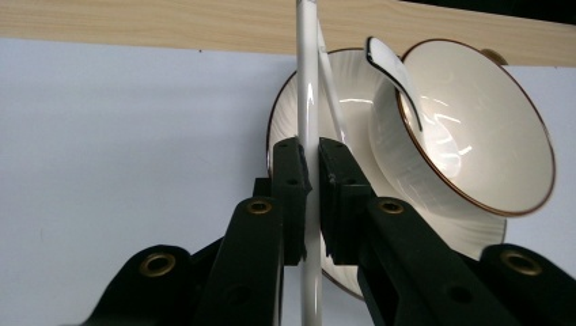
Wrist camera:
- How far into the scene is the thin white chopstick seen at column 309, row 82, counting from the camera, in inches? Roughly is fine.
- Approximately 4in.
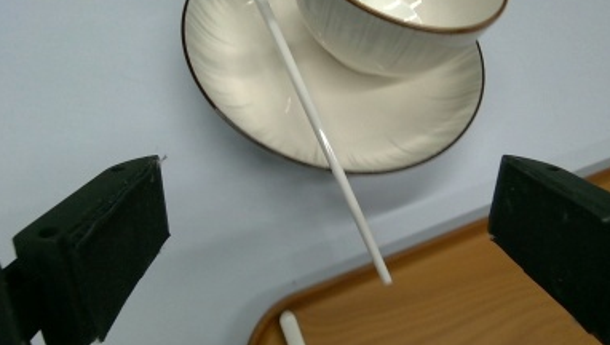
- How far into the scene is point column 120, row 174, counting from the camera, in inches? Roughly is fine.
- Approximately 3in.
